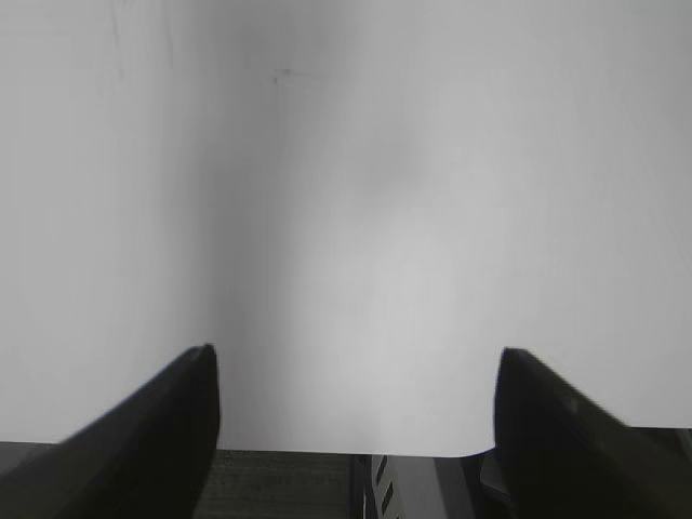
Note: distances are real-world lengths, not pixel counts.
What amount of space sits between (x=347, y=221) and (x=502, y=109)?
9.1 cm

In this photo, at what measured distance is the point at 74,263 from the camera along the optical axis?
0.936ft

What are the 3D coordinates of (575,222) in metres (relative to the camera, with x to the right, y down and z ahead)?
(0.110, -0.011, 0.258)

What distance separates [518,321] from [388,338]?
0.067 metres

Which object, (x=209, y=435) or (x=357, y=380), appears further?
(x=357, y=380)

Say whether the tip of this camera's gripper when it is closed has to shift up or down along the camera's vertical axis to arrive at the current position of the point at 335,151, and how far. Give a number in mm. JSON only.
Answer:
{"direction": "up", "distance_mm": 78}

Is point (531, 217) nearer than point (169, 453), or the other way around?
point (169, 453)

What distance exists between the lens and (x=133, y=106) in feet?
0.863

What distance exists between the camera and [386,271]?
274 mm

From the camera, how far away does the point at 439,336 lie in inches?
11.00

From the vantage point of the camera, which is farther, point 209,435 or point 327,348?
point 327,348

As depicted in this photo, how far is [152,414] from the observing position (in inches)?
3.44

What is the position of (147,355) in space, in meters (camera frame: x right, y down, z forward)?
(-0.110, 0.060, 0.292)

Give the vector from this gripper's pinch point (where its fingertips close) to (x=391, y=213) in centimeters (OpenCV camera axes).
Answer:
(1.9, -4.8, 14.6)

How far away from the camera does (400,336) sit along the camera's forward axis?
28.1 cm

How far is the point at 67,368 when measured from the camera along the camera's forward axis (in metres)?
0.299

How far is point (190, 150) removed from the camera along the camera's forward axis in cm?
26.4

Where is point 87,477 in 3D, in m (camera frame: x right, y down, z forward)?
(-0.034, 0.030, 0.070)

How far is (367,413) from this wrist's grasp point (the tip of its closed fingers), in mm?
183

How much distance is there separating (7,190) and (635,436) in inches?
11.94

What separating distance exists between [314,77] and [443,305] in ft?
0.429

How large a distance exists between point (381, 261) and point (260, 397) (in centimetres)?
10.3

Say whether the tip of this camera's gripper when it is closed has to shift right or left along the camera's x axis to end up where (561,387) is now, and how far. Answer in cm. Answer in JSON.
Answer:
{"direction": "right", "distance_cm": 3.7}

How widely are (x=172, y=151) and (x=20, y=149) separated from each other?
81 mm

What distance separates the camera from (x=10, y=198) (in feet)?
0.922
